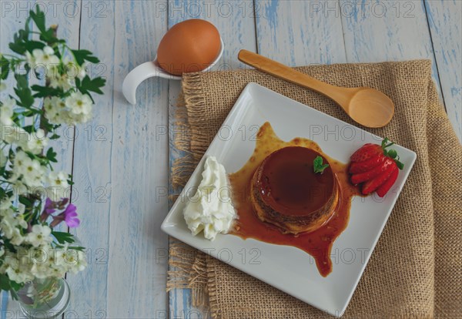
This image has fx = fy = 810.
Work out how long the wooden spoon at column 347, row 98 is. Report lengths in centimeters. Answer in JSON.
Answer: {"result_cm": 14.4}
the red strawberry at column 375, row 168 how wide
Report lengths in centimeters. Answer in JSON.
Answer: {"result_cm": 4.1}
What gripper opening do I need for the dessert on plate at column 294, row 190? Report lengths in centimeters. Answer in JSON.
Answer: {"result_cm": 7.1}
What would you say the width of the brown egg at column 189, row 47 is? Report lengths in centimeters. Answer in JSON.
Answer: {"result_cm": 4.6}
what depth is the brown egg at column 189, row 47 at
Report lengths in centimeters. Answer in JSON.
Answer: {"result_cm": 70.0}
